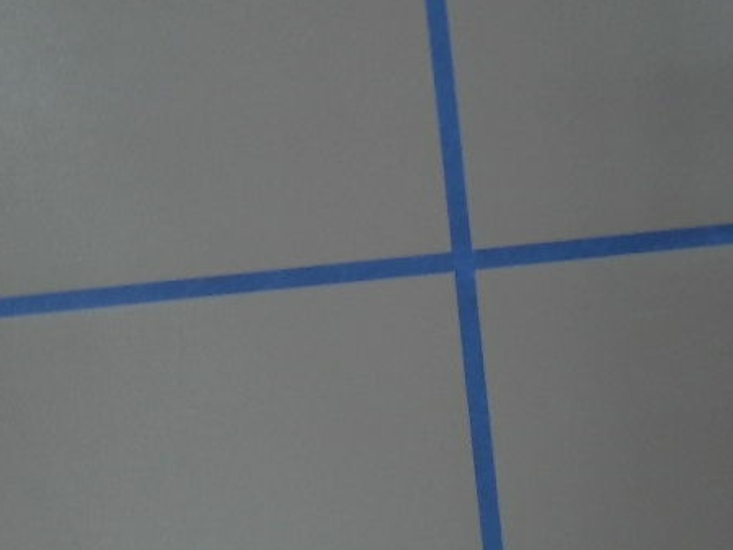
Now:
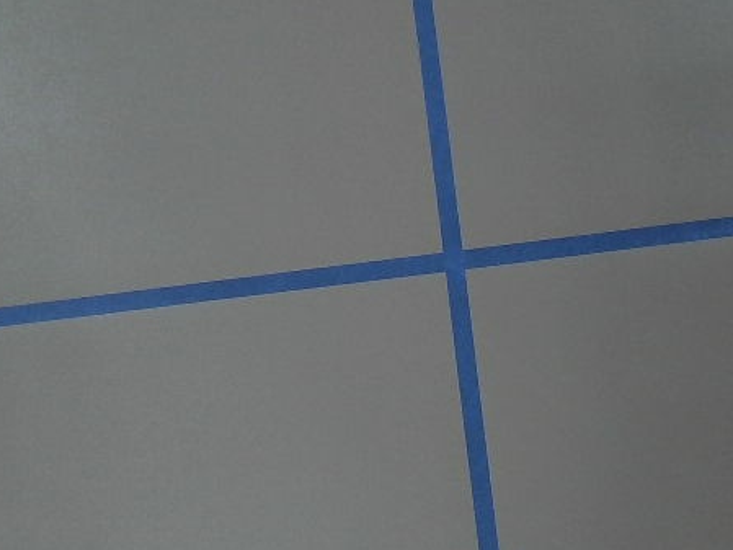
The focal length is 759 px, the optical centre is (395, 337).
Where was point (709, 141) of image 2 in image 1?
out of view
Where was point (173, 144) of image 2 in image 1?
[170, 131]
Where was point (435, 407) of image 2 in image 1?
[439, 413]
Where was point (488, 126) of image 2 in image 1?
[503, 119]
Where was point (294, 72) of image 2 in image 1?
[299, 57]
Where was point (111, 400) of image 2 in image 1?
[103, 399]
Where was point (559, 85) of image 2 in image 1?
[578, 77]
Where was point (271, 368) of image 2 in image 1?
[270, 368]
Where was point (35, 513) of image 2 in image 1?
[22, 513]
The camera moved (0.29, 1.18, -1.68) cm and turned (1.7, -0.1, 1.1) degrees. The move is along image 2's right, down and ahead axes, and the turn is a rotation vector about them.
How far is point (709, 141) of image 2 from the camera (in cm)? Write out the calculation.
In image 1: out of view, so can't triangulate
Depth by eye ≈ 37.7 cm
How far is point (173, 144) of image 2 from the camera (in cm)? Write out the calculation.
In image 1: (170, 131)
Lens distortion: small
With the camera's turn undone = (170, 131) rotated by (-1.7, 0.1, -1.1) degrees = (169, 159)
Disparity in y = 159 - 144 = 15 px
Pixels from centre = 159 - 337 = -178 px
Depth = (focal length · move down - pixels from centre · move ahead) / disparity = (759 · 1.18 - (-178) · (-1.68)) / 15 = (895.62 - 299.04) / 15 = 596.58 / 15 = 39.8 cm
